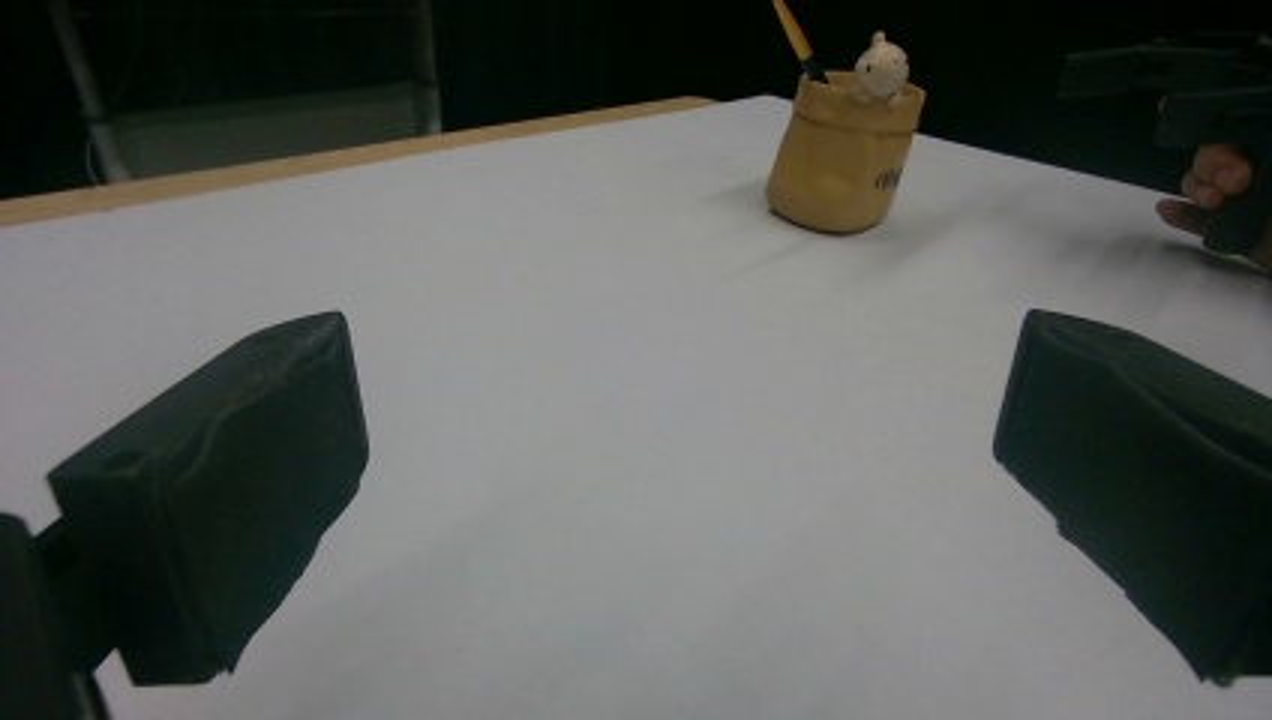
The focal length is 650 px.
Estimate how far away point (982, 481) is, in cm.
21.1
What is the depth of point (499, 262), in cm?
31.5
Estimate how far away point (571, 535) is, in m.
0.18
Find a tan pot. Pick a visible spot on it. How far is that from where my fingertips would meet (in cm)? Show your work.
Where the fingertips would meet: at (695, 397), depth ≈ 11.2 cm
Tan pot: at (844, 142), depth ≈ 35.1 cm
Forward = object depth - fingertip depth = 35.1 - 11.2 = 23.9 cm
Right of the fingertips ≈ 10.4 cm
Down from the fingertips ≈ -12.4 cm
Total distance = √(forward² + right² + down²) = √(23.9² + 10.4² + (-12.4)²) = 28.9 cm
